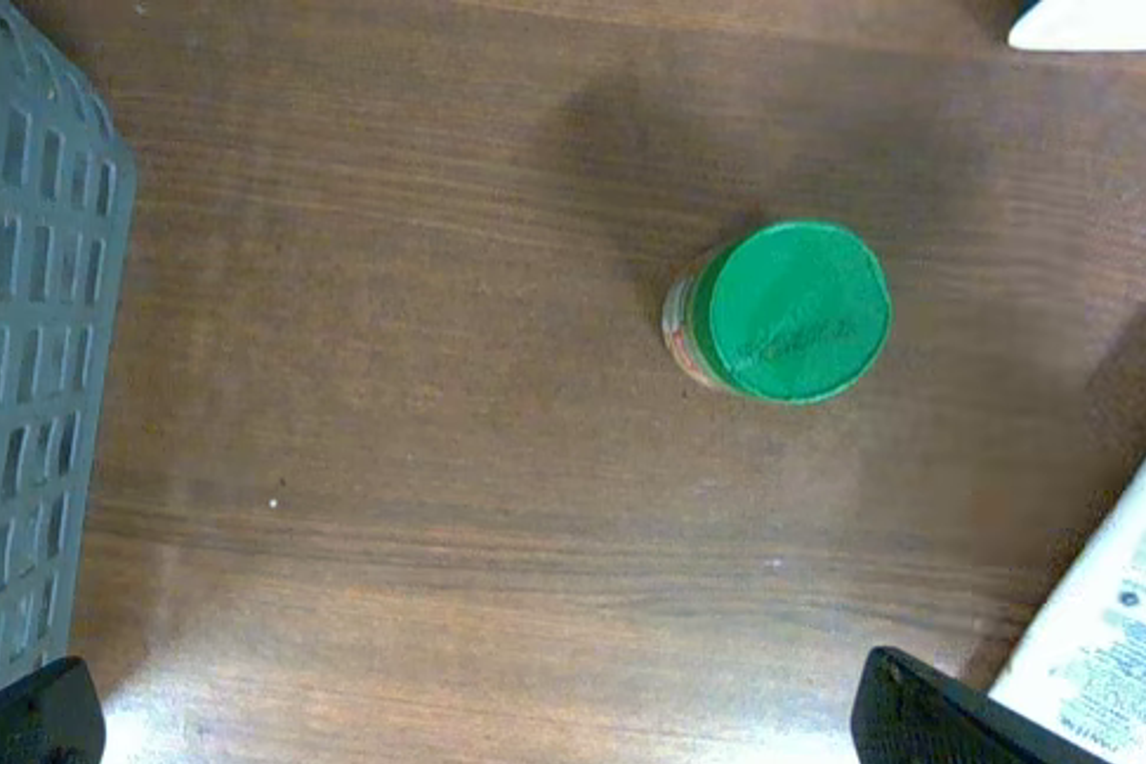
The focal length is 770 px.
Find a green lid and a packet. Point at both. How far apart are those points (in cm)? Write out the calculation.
Green lid: at (793, 312), depth ≈ 27.7 cm
Packet: at (1142, 600), depth ≈ 33.8 cm
Difference in the image plane ≈ 21.7 cm
Depth difference = 33.8 − 27.7 = 6.1 cm
Distance = √(difference in the image plane² + depth difference²) = √(21.7² + 6.1²) = 22.5 cm
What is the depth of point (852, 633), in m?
0.37
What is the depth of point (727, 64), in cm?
34.9
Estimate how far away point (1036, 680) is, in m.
0.37
